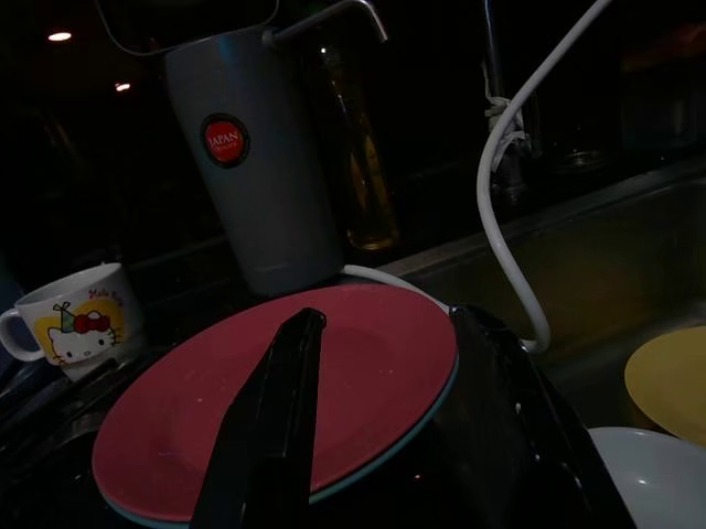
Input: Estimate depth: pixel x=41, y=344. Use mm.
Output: I'd estimate 370 mm.
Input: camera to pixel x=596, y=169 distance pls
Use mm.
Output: Looks like 572 mm.
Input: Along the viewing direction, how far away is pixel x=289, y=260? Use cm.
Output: Depth: 44.3 cm.
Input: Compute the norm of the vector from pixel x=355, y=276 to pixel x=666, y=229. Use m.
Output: I'd say 0.386 m.
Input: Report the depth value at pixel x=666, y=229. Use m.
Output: Estimated at 0.545 m.
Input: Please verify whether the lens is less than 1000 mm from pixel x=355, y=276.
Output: Yes
